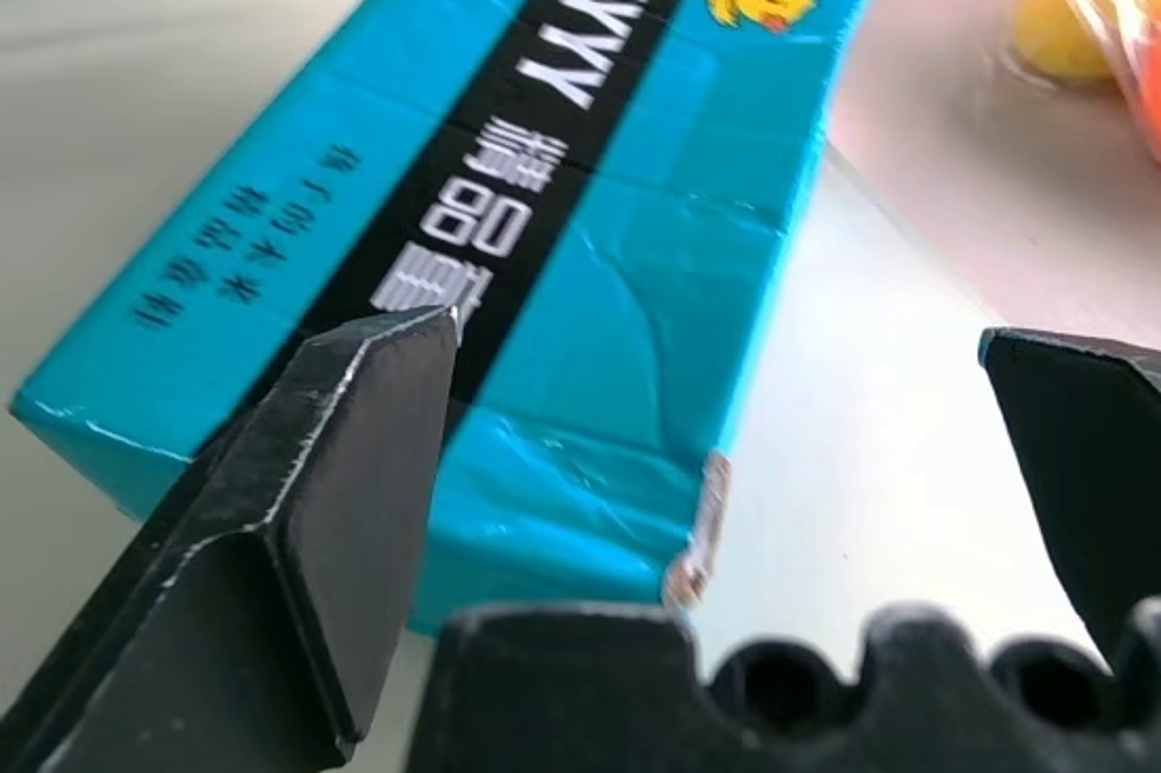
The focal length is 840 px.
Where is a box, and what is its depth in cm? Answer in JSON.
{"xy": [555, 135], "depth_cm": 17.2}
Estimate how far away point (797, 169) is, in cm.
17.5
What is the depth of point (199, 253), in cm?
14.6
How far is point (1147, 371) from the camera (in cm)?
7.4
